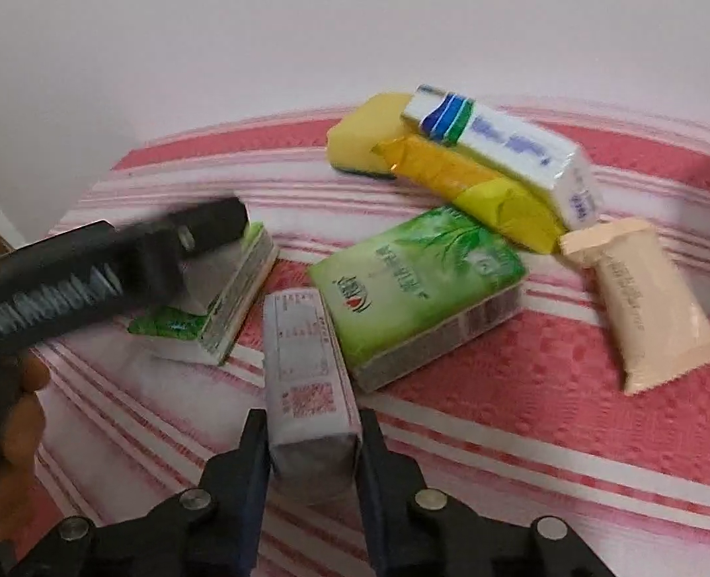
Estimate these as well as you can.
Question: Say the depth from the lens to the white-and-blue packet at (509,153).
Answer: 151mm

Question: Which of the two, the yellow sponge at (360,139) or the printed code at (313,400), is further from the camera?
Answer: the yellow sponge

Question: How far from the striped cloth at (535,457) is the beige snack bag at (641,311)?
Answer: 63mm

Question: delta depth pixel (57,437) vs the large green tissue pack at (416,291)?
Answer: 36mm

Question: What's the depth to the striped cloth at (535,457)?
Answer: 117mm

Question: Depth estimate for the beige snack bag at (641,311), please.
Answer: 119mm

